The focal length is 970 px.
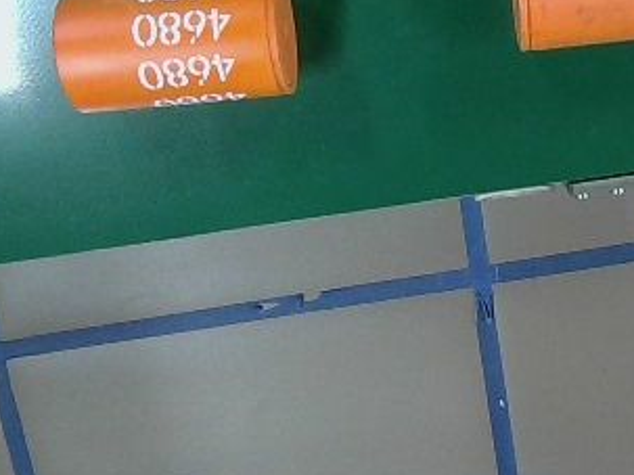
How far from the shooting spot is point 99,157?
401mm

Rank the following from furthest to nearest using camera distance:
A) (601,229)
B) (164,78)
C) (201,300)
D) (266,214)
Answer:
(201,300) → (601,229) → (266,214) → (164,78)

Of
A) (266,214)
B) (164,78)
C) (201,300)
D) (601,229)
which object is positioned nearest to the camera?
(164,78)

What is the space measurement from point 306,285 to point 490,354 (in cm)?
9.8

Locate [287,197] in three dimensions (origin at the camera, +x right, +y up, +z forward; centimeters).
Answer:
(-1.2, 1.6, 39.6)

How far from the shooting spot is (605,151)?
37.7 cm

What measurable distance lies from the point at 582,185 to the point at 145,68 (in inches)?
6.91

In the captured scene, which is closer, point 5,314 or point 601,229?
point 601,229

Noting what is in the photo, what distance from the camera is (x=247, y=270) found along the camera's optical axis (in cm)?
48.5

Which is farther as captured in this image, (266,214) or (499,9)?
(266,214)

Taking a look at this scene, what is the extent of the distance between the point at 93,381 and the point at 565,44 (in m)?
0.295

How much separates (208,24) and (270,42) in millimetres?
23

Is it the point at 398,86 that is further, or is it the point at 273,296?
the point at 273,296

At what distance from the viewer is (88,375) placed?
51.0cm

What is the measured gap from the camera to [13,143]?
40.3 centimetres

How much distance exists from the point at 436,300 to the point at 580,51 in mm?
158

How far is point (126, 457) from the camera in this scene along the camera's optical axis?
521 millimetres

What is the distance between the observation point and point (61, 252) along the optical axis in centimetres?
41.2

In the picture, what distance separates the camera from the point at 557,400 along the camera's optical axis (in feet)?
1.603

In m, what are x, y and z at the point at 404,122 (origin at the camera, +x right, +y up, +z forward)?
(0.035, 0.046, 0.383)

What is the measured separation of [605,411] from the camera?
19.19 inches

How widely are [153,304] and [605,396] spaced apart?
0.229 meters

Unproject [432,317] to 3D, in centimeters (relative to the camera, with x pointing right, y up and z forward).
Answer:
(5.7, -3.9, 48.2)
